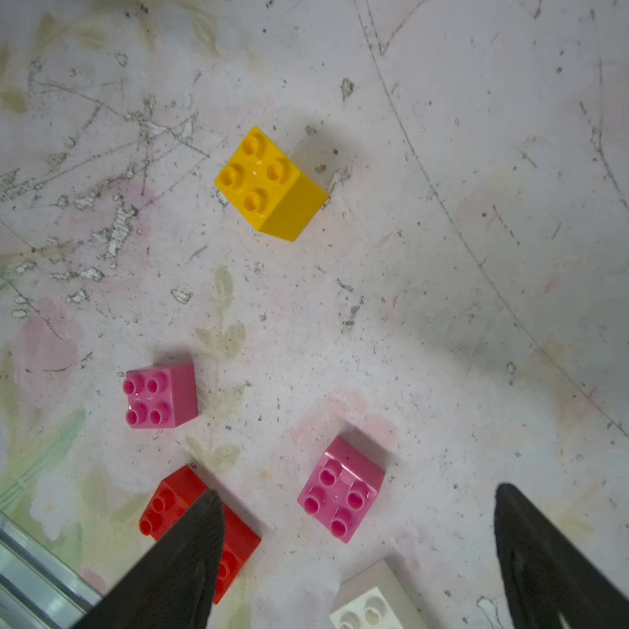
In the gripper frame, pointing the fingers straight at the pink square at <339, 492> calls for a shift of 0.8 centimetres to the left and 6.5 centimetres down.
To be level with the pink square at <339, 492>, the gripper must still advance 5.5 centimetres.
